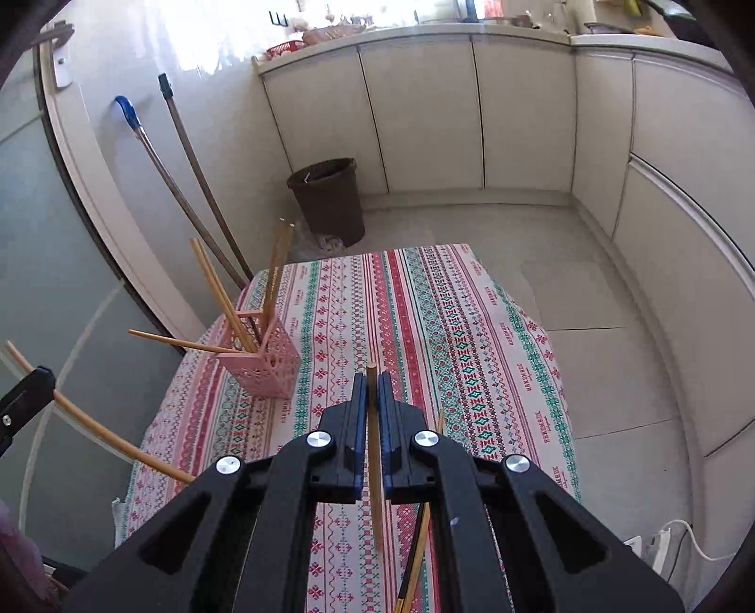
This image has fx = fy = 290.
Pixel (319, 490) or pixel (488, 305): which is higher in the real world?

Pixel (319, 490)

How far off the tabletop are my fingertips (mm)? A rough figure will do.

Approx. 205 millimeters

